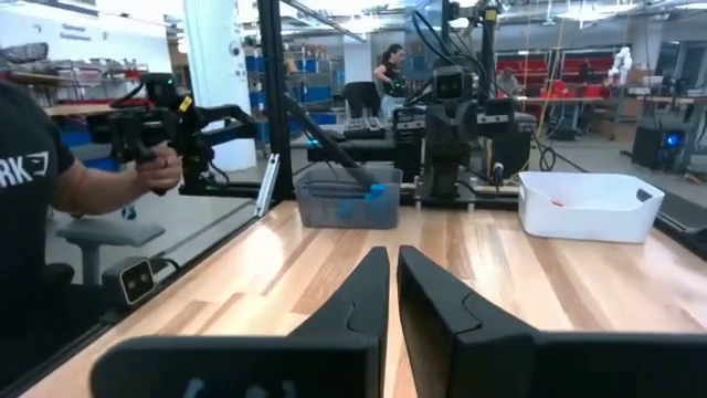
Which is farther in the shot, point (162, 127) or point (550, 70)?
point (550, 70)

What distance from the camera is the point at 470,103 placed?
1.762 feet

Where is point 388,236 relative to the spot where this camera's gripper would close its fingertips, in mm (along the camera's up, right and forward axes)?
(-42, 40, 511)

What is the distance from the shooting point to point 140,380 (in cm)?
3.7

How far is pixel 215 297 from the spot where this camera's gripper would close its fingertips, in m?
0.405

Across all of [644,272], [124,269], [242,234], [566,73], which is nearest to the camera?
[124,269]

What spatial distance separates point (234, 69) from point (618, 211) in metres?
2.933

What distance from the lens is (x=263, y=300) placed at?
0.446 meters

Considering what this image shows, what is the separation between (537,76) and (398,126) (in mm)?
4395

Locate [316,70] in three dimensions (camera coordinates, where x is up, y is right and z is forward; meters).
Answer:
(1.511, -0.489, 4.169)

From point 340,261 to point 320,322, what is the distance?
0.480 m

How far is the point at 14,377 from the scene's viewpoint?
0.365 metres

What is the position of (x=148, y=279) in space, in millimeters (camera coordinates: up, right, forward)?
(-99, -265, 450)

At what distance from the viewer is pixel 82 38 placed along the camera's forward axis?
3384mm

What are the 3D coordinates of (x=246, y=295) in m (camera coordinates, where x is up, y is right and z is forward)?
(-0.121, -0.142, 0.455)

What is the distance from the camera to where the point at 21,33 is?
297.8 centimetres

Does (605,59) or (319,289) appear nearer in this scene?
(319,289)

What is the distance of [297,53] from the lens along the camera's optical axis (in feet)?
13.301

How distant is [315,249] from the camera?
58.0 centimetres

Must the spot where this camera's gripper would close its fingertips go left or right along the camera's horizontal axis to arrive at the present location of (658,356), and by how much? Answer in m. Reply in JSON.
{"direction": "right", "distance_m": 0.019}

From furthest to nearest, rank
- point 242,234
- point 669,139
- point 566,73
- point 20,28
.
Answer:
point 566,73 → point 669,139 → point 20,28 → point 242,234

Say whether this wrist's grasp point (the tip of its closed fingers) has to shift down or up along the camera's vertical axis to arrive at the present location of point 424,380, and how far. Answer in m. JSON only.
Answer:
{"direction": "down", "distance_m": 0.020}

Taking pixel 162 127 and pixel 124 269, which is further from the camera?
pixel 162 127

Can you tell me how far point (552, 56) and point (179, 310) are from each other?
15.841 feet

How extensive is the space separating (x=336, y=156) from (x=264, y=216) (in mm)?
196

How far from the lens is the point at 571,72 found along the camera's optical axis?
4196 millimetres

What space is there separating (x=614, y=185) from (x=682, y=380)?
0.762 metres
